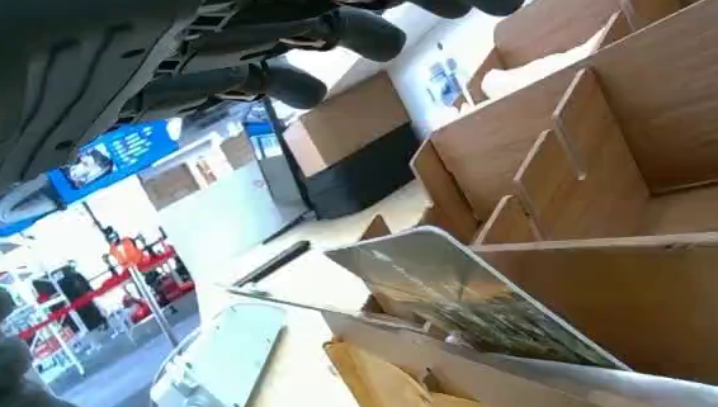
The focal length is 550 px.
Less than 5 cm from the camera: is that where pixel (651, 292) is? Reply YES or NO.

NO.

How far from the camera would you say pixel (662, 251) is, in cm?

9.5

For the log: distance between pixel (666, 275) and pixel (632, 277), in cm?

0.8

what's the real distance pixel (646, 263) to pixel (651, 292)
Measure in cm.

0.7

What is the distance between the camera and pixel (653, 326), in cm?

10.6

